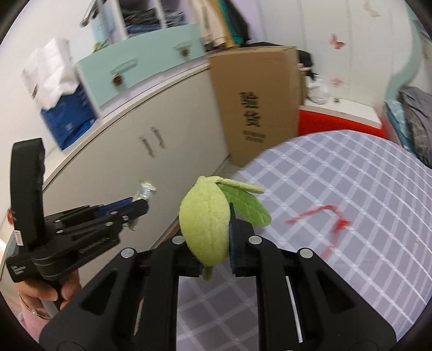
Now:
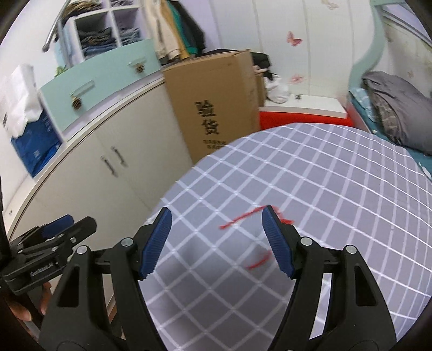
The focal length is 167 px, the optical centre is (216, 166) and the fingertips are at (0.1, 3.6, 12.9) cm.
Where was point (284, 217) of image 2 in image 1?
[343, 218]
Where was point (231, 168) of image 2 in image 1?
[293, 165]
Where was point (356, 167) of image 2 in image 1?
[396, 182]
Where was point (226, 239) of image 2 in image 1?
[295, 234]
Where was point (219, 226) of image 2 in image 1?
[286, 221]
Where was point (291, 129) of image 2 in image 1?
[343, 136]
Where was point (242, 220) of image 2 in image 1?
[309, 217]
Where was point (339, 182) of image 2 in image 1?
[383, 192]
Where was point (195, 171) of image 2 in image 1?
[257, 164]
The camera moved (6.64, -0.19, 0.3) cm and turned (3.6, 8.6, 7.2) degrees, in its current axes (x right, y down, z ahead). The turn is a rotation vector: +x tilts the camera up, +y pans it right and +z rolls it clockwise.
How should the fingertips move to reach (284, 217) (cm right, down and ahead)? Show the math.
Same point in image 1: (343, 218)
Lens distortion: too large to triangulate
Depth by eye ~ 18.4 cm
Right of the camera ~ 8.3 cm
Down from the camera ~ 6.3 cm
From the fingertips = (right, down, depth) - fingertips = (8.3, 6.3, 18.4) - (0.1, 3.6, 12.9) = (8.2, 2.7, 5.5) cm
Between the fingers? no
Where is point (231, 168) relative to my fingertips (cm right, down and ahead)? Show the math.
Same point in image 1: (293, 165)
Lens distortion: too large to triangulate
Depth by eye ~ 26.9 cm
Right of the camera = (x - centre x) * depth / focal length = (231 - 216) * 26.9 / 167 = 2.4 cm
Down from the camera = (y - centre y) * depth / focal length = (168 - 166) * 26.9 / 167 = 0.3 cm
From the fingertips = (right, down, depth) - fingertips = (2.4, 0.3, 26.9) - (0.1, 3.6, 12.9) = (2.3, -3.3, 14.0) cm
Between the fingers? no
